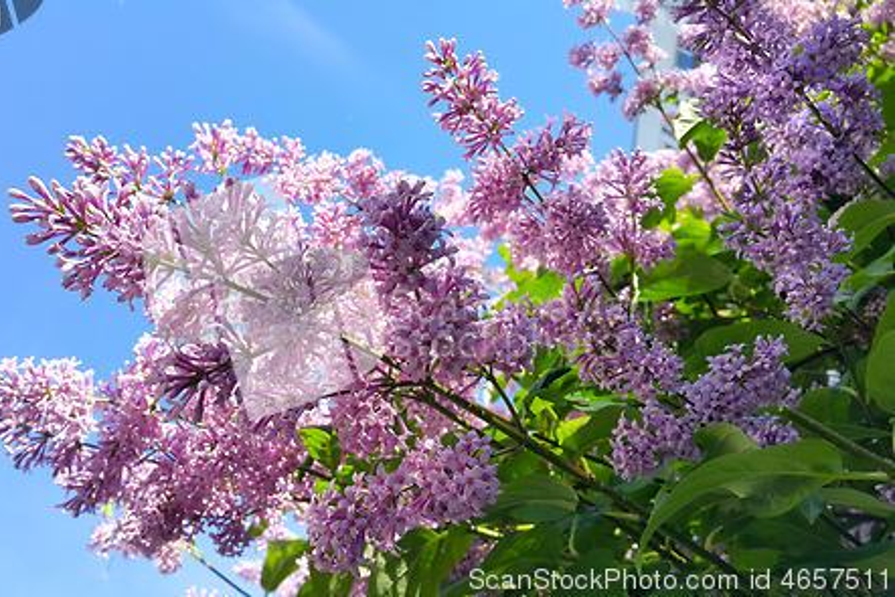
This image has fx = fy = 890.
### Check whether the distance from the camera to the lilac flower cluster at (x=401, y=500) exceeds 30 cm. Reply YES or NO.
YES

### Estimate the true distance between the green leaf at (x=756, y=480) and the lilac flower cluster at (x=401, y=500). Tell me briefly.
Roughly 16.7 cm in a straight line.

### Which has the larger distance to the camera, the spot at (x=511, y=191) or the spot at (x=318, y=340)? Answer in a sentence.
The spot at (x=511, y=191), it's more distant.

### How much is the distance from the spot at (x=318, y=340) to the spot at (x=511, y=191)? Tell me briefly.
Straight line: 19.9 cm.

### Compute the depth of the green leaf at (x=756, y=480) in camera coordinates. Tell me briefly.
Looks like 36.8 cm.

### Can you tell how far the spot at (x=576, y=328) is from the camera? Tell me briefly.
Depth: 46.5 cm.

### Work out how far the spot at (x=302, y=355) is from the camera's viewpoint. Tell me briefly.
Looks like 42.1 cm.

